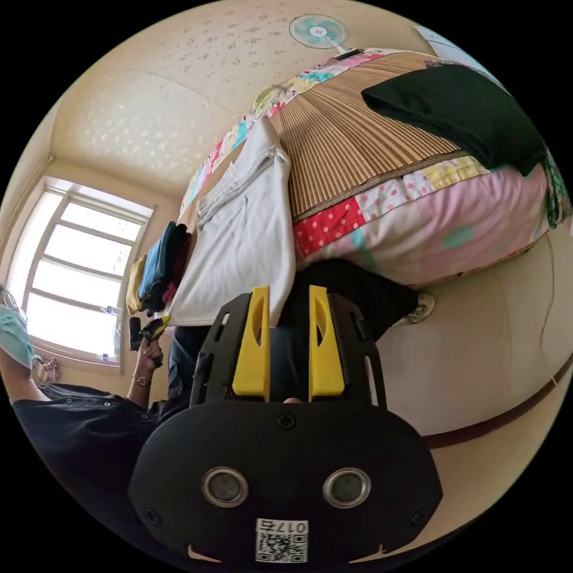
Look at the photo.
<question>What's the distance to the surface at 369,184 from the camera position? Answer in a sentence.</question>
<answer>The estimated depth of the surface at 369,184 from the camera is 21.8 cm.</answer>
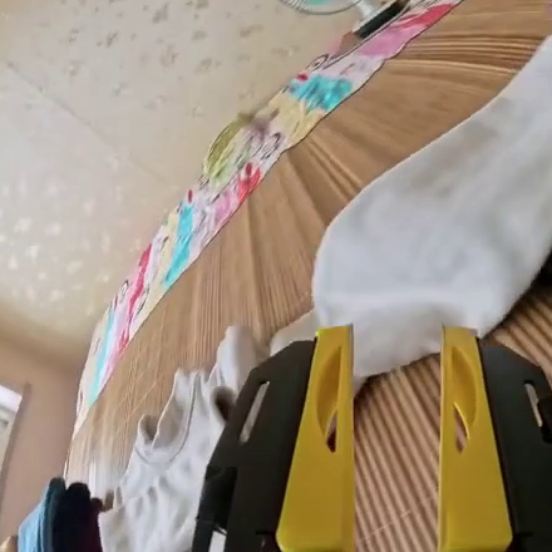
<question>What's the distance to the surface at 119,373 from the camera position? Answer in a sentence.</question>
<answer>The estimated depth of the surface at 119,373 from the camera is 113.0 cm.</answer>
